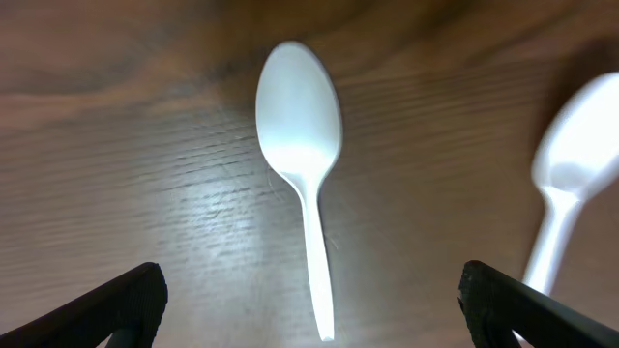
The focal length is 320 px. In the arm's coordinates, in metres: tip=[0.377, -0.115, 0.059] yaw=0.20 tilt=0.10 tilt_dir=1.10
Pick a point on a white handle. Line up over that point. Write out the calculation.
White handle: pixel (314, 240)
Spot straight below the gripper: (298, 194)
Error right in the picture ≈ 0.009 m
Error up in the picture ≈ -0.027 m
Picture right, in the arm's axes = (cos(yaw), sin(yaw)) = (cos(0.20), sin(0.20)) = (0.980, 0.199)
Picture up, in the arm's axes = (-sin(yaw), cos(yaw)) = (-0.199, 0.980)
Move = error right * picture right + error up * picture up = 0.009 * (0.980, 0.199) + (-0.027) * (-0.199, 0.980) = (0.014, -0.025) m
Target = tip + move = (0.377, -0.115) + (0.014, -0.025) = (0.391, -0.140) m
Distance to move = sqrt(0.014^2 + (-0.025)^2) = 0.029 m
Already lined up (within 0.02 m)? 0.029 >= 0.02, so no
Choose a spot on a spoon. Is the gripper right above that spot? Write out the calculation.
Spoon: pixel (297, 107)
Spot straight below the gripper: (298, 194)
Error right in the picture ≈ 0.000 m
Error up in the picture ≈ 0.044 m
Picture right, in the arm's axes = (cos(yaw), sin(yaw)) = (cos(0.20), sin(0.20)) = (0.980, 0.199)
Picture up, in the arm's axes = (-sin(yaw), cos(yaw)) = (-0.199, 0.980)
Move = error right * picture right + error up * picture up = 0.000 * (0.980, 0.199) + 0.044 * (-0.199, 0.980) = (-0.009, 0.043) m
Target = tip + move = (0.377, -0.115) + (-0.009, 0.043) = (0.368, -0.072) m
Distance to move = sqrt((-0.009)^2 + 0.043^2) = 0.044 m
Lined up (within 0.02 m)? 0.044 >= 0.02, so no
